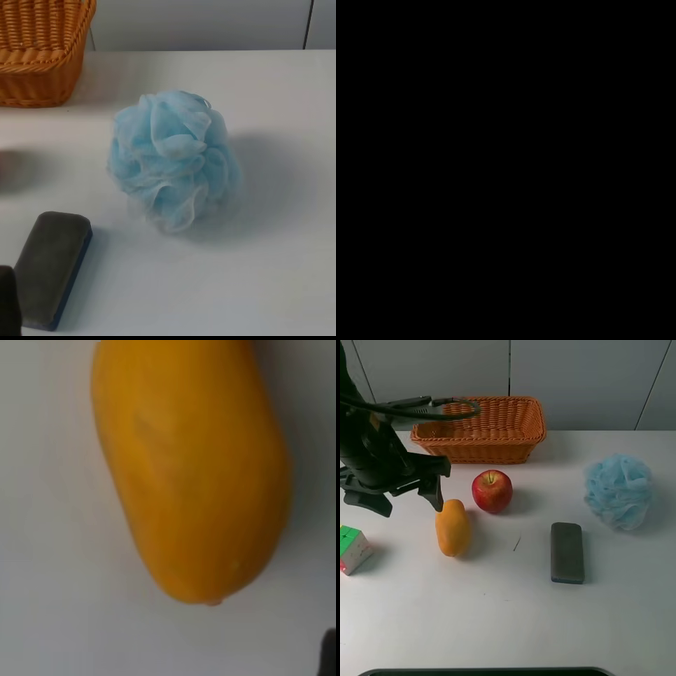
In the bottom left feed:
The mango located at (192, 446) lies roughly 7.0 cm from the fingertips.
